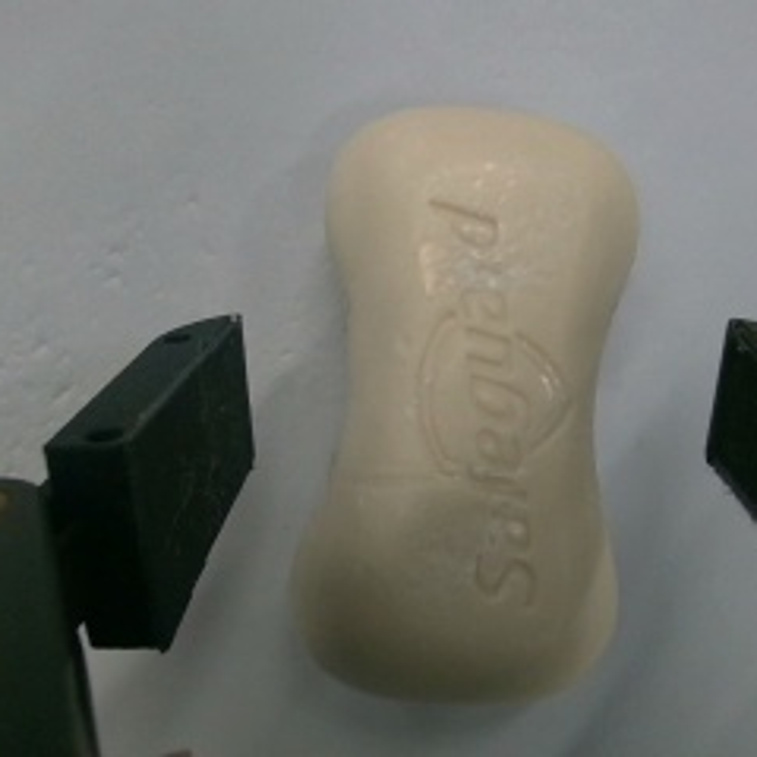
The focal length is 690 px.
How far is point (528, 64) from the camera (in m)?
0.135
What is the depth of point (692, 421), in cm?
13.4
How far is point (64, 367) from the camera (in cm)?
12.3
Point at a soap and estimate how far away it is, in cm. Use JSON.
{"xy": [455, 563], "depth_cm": 9.6}
